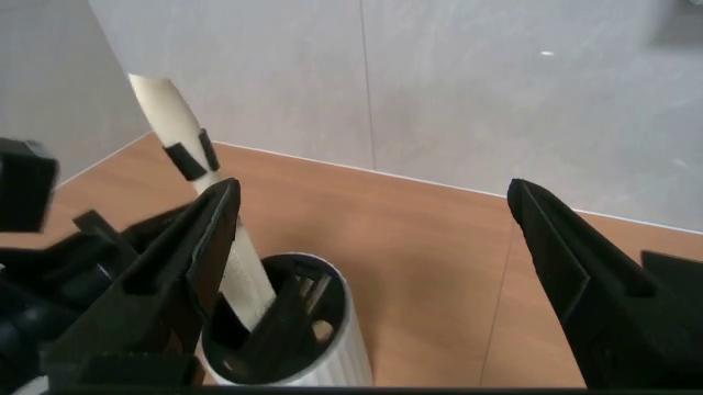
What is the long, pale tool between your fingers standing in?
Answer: It is standing in the round white container.
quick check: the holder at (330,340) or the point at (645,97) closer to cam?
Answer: holder at (330,340)
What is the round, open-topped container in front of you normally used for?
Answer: It is normally used for holding upright items such as utensils.
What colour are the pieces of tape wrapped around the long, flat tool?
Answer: The pieces of tape are black.
